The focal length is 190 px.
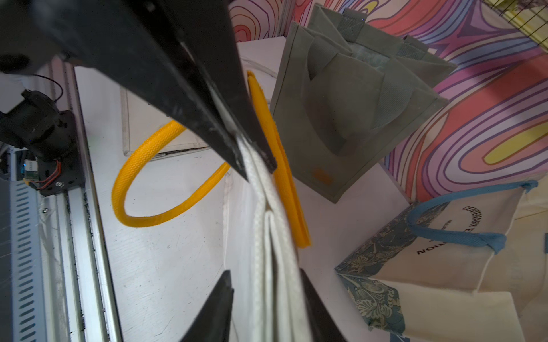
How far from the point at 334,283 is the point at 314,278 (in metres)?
0.05

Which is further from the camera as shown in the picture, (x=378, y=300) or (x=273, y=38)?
(x=273, y=38)

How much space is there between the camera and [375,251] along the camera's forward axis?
0.43 meters

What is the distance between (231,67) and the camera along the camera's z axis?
0.231 ft

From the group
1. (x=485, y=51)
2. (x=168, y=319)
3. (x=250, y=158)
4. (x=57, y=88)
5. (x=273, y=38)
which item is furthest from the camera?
(x=273, y=38)

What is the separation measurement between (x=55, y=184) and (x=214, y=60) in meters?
0.53

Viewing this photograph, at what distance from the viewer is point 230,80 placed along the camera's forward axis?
0.237 feet

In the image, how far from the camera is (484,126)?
0.41 m

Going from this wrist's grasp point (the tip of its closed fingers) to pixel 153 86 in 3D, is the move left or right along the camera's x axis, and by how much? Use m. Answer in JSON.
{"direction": "left", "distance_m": 0.037}

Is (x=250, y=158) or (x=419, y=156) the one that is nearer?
(x=250, y=158)

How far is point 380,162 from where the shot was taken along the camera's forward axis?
0.59 meters

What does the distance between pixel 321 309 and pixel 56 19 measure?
10.8 cm

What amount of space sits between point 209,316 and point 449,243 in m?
0.39

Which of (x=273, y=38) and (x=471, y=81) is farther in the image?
(x=273, y=38)

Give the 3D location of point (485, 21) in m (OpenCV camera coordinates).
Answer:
(0.423, -0.266, 0.367)

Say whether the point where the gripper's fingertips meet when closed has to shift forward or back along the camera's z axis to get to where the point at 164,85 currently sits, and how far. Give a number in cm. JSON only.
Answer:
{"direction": "back", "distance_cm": 3.2}

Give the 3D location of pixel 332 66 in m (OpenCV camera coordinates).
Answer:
(0.108, -0.156, 0.307)

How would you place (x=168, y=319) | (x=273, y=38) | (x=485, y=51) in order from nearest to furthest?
(x=168, y=319) < (x=485, y=51) < (x=273, y=38)

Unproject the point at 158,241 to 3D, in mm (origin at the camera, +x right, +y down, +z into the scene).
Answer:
(-217, 135, 392)

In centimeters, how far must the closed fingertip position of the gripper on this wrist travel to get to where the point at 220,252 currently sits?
33.9

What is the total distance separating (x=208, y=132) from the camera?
3.19 inches

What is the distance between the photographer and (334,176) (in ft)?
1.53

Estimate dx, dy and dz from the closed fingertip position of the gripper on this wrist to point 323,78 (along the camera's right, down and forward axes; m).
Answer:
(0.098, -0.196, 0.227)

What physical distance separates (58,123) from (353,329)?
728mm

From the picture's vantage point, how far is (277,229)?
0.277ft

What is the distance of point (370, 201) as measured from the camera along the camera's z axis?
0.53 metres

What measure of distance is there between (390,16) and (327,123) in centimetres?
36.7
